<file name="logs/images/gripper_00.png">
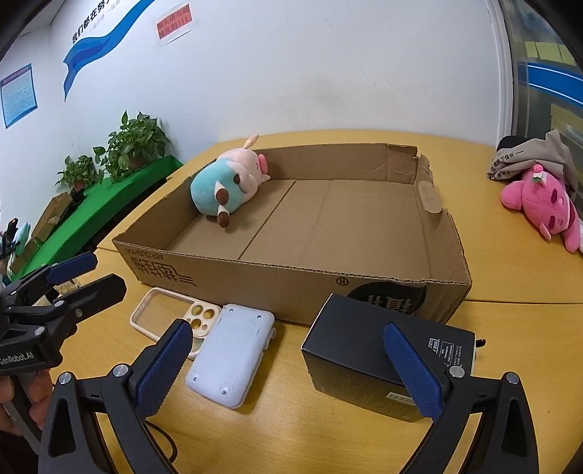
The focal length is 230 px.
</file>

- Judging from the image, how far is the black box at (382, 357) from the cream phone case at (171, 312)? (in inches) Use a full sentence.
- The distance of the black box at (382, 357) from the cream phone case at (171, 312) is about 10.9 in.
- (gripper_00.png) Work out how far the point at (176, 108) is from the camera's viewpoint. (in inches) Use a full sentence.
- The camera's distance to the point at (176, 108) comes out to 38.8 in.
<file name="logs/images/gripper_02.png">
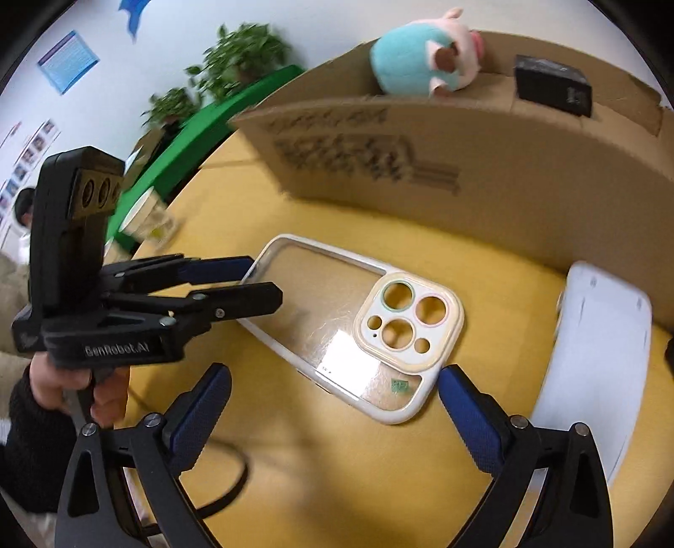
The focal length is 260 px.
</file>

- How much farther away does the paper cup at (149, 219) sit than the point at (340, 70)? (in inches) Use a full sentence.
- The paper cup at (149, 219) is more remote from the camera than the point at (340, 70) by 3.3 in.
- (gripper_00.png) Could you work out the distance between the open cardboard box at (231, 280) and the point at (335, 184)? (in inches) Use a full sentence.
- The real-world distance between the open cardboard box at (231, 280) and the point at (335, 184) is approximately 12.5 in.
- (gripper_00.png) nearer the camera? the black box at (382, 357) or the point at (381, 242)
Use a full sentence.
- For the black box at (382, 357) versus the point at (381, 242), closer to the camera is the black box at (382, 357).
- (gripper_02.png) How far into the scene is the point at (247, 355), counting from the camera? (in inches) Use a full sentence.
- Relative to the camera, the point at (247, 355) sits at a depth of 6.6 in.
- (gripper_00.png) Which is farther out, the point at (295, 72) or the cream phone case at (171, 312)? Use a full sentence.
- Of the point at (295, 72) and the cream phone case at (171, 312), the camera is farther from the point at (295, 72).
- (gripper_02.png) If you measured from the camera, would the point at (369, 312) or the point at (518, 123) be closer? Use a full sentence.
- Between the point at (369, 312) and the point at (518, 123), the one that comes first in depth is the point at (518, 123).
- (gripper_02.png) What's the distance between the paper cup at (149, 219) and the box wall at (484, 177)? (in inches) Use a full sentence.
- distance from the paper cup at (149, 219) to the box wall at (484, 177) is roughly 14.3 in
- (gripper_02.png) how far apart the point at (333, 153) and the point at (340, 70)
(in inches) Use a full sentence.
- Measured point to point, the point at (333, 153) and the point at (340, 70) are 5.4 in apart.
